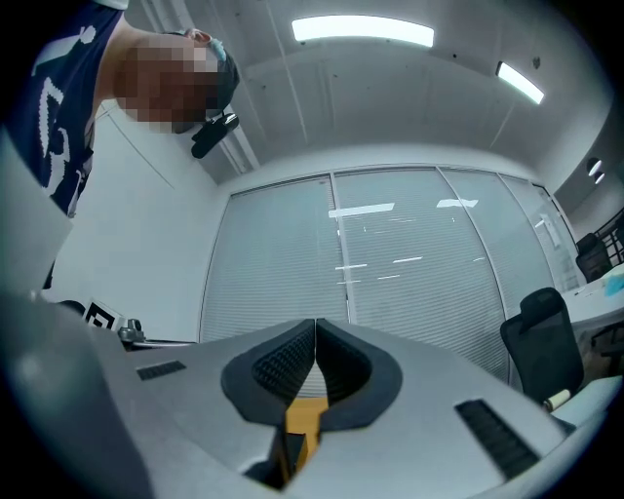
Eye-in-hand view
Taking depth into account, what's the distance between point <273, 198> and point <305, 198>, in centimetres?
about 30.3 cm

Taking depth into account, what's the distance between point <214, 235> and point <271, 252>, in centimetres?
about 63.2 cm

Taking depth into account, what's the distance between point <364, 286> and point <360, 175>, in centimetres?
about 94.9 cm

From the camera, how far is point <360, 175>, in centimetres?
about 119.7 cm

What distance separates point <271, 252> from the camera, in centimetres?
about 102.4 cm

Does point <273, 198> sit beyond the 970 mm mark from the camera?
yes

